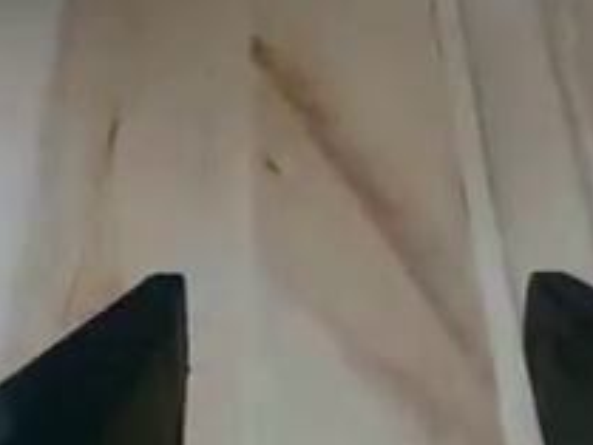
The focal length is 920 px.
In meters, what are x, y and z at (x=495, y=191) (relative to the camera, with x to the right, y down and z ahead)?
(0.044, -0.007, 0.205)

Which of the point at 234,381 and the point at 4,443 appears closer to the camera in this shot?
the point at 4,443

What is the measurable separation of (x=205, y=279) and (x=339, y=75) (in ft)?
0.21

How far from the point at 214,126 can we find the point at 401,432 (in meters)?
0.09

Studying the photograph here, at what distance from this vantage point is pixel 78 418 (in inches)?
2.79

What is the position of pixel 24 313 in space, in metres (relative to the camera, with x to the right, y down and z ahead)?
(-0.060, 0.020, 0.204)

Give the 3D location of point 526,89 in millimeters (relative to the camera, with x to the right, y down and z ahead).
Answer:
(54, -32, 218)

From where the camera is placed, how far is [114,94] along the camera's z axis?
233mm

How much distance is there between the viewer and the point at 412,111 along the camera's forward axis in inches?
8.63

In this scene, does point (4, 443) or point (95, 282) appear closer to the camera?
point (4, 443)

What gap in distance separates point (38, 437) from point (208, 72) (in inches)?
6.87

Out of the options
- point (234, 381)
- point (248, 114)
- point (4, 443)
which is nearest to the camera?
point (4, 443)

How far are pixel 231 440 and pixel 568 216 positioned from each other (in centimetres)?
8.5

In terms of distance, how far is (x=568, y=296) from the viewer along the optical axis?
0.325ft

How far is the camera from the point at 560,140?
21.0cm

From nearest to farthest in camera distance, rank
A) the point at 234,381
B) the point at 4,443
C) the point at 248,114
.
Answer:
the point at 4,443, the point at 234,381, the point at 248,114

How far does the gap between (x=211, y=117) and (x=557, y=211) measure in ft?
0.28

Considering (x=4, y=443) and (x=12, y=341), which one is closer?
(x=4, y=443)

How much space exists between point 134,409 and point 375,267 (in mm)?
123

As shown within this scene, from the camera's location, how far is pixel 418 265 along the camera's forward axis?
0.20 meters

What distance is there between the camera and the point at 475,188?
0.21 meters

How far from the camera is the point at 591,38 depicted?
22.4cm

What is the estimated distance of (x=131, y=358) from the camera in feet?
0.27
